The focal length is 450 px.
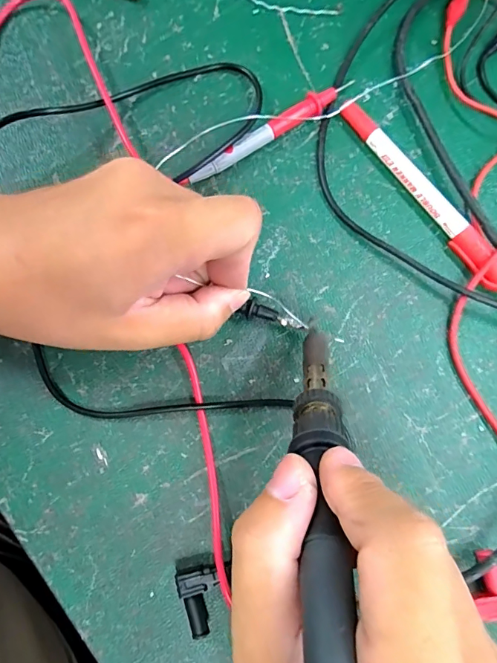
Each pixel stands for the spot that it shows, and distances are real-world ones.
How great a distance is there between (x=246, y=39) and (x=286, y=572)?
29.7 centimetres

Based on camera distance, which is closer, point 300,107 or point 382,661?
point 382,661

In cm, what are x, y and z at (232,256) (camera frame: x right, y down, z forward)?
(-0.7, -2.9, 18.3)

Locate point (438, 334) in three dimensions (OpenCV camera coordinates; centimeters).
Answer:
(10.3, 0.3, 24.7)

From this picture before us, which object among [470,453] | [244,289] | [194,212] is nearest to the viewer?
[194,212]

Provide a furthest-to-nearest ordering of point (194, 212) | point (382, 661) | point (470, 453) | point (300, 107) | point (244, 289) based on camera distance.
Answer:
1. point (300, 107)
2. point (470, 453)
3. point (244, 289)
4. point (194, 212)
5. point (382, 661)

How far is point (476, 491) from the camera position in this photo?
8.90 inches

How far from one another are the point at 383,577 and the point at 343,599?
0.018 m

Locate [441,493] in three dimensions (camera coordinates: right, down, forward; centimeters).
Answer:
(9.9, 8.4, 22.6)

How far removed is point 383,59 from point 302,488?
277 millimetres

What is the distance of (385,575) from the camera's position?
0.334 ft

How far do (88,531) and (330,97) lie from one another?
27.4 cm

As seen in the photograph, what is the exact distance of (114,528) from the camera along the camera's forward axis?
0.214m

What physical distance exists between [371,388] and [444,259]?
8.5 cm

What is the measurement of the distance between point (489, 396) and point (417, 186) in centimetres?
12.1

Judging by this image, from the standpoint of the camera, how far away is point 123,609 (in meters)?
0.205

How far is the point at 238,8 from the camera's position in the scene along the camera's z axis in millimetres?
295

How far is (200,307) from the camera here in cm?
19.7

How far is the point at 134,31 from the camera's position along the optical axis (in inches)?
11.30

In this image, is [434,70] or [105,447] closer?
[105,447]

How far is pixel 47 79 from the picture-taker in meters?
0.277

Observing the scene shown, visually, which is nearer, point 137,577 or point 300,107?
point 137,577

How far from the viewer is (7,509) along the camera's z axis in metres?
0.213
